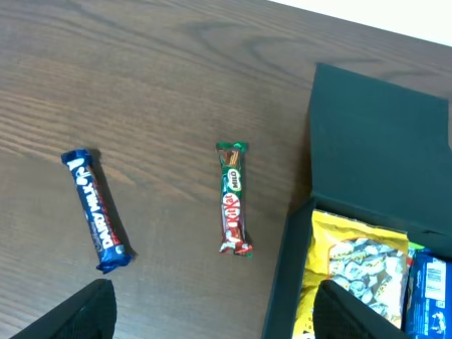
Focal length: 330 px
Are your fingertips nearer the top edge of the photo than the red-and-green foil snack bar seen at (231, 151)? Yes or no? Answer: No.
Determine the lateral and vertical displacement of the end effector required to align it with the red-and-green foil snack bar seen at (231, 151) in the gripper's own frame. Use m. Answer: It's 0.022 metres to the right and 0.066 metres down in the gripper's frame.
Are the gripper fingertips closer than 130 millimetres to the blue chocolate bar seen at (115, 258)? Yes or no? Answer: No
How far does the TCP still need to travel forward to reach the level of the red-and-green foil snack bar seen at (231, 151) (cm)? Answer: 29.1 centimetres.
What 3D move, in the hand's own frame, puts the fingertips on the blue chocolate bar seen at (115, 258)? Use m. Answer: In gripper coordinates, the offset from the fingertips to the blue chocolate bar seen at (115, 258) is 0.101 metres to the left, 0.148 metres down and 0.197 metres forward.
